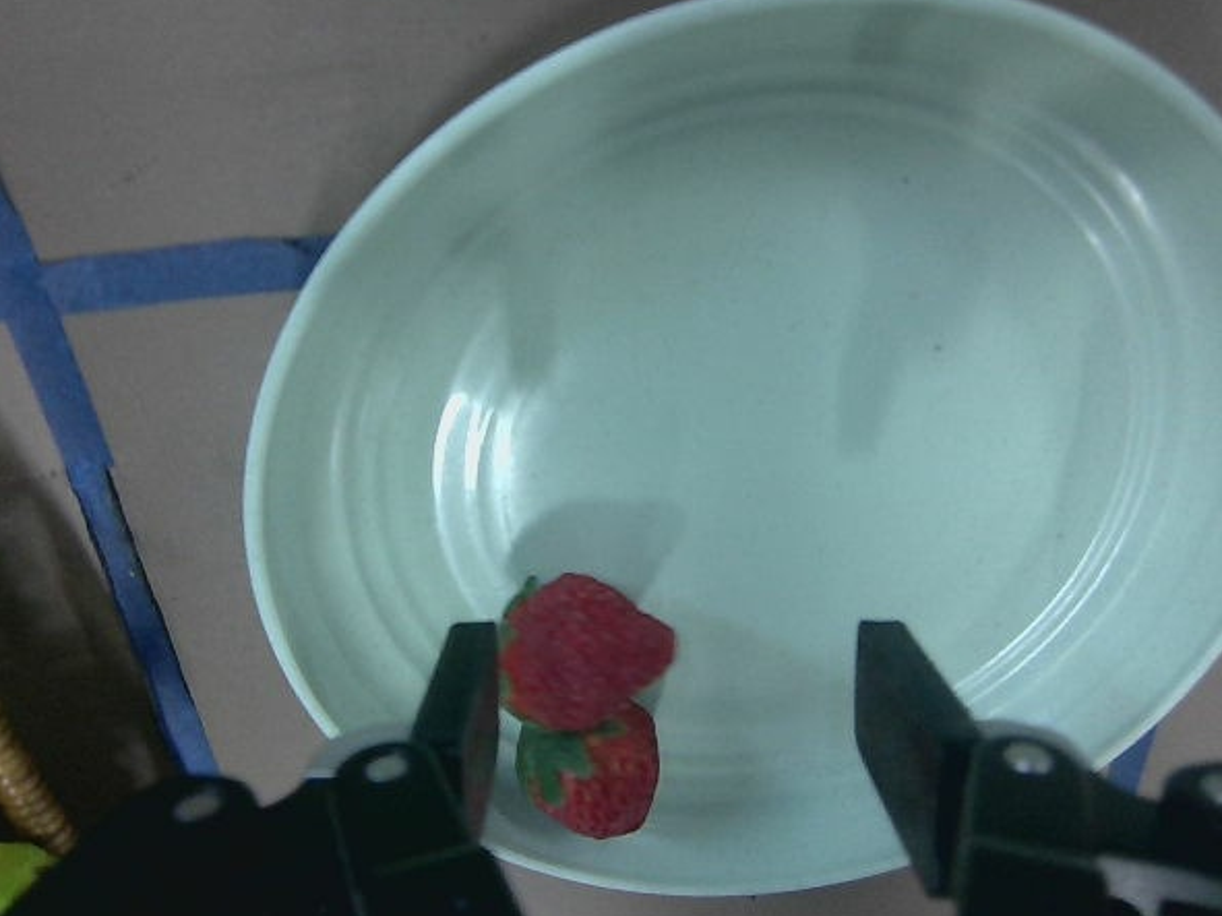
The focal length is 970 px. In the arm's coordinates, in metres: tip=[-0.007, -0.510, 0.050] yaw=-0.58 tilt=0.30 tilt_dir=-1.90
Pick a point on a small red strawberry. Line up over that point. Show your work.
Small red strawberry: at (590, 778)
Where the gripper would land: (653, 515)
Offset right in the picture ≈ -0.015 m
Offset up in the picture ≈ -0.052 m
Picture right, in the arm's axes = (cos(yaw), sin(yaw)) = (cos(-0.58), sin(-0.58)) = (0.836, -0.548)
Picture up, in the arm's axes = (-sin(yaw), cos(yaw)) = (0.548, 0.836)
Move = offset right × picture right + offset up × picture up = -0.015 × (0.836, -0.548) + (-0.052) × (0.548, 0.836) = (-0.041, -0.035) m
New position = tip + move = (-0.007, -0.510) + (-0.041, -0.035) = (-0.048, -0.545) m
Distance to move = √((-0.041)² + (-0.035)²) = 0.054 m
Lined up before the move (within 0.02 m)? 0.054 ≥ 0.02, so no
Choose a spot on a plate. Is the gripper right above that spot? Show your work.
Plate: at (815, 307)
Where the gripper would land: (653, 515)
Offset right in the picture ≈ 0.030 m
Offset up in the picture ≈ 0.044 m
Picture right, in the arm's axes = (cos(yaw), sin(yaw)) = (cos(-0.58), sin(-0.58)) = (0.836, -0.548)
Picture up, in the arm's axes = (-sin(yaw), cos(yaw)) = (0.548, 0.836)
Move = offset right × picture right + offset up × picture up = 0.030 × (0.836, -0.548) + 0.044 × (0.548, 0.836) = (0.049, 0.020) m
New position = tip + move = (-0.007, -0.510) + (0.049, 0.020) = (0.042, -0.490) m
Distance to move = √(0.049² + 0.020²) = 0.053 m
Lined up (within 0.02 m)? 0.053 ≥ 0.02, so no
